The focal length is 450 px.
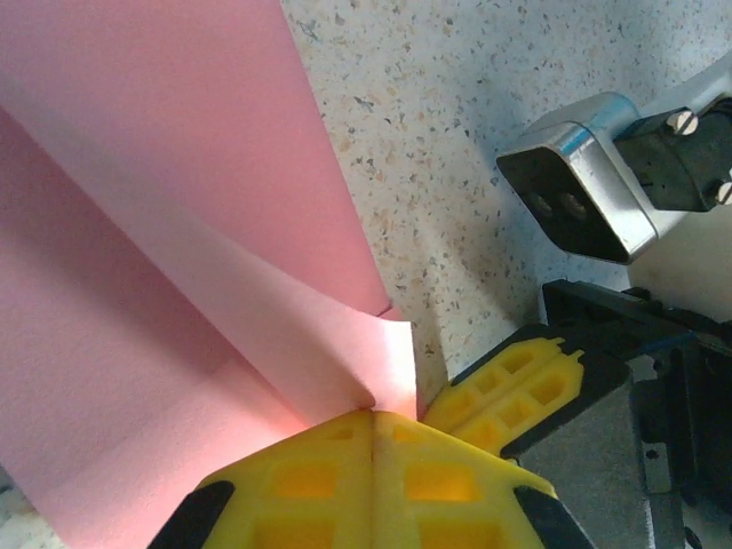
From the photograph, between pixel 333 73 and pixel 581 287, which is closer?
pixel 333 73

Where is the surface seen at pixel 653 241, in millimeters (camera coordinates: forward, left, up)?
(116, -76, 8)

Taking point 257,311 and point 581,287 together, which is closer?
point 257,311

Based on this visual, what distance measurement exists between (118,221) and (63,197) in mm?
11

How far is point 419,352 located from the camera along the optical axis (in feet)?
0.48

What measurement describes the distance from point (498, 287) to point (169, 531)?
0.14 meters

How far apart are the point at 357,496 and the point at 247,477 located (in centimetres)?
1.7

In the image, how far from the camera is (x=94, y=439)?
9.5cm

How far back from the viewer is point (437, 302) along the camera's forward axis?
0.15m

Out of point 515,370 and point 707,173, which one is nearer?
point 707,173

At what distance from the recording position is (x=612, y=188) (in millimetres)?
112

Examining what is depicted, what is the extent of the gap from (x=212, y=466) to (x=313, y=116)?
0.308ft

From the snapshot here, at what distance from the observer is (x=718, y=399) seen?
116 millimetres

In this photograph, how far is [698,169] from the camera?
0.10 meters

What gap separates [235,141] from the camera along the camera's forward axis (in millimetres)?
107

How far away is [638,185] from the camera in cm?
11.2

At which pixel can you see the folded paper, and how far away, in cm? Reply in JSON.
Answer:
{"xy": [170, 287], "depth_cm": 10.1}

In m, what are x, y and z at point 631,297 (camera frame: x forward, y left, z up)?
(0.148, -0.089, -0.008)
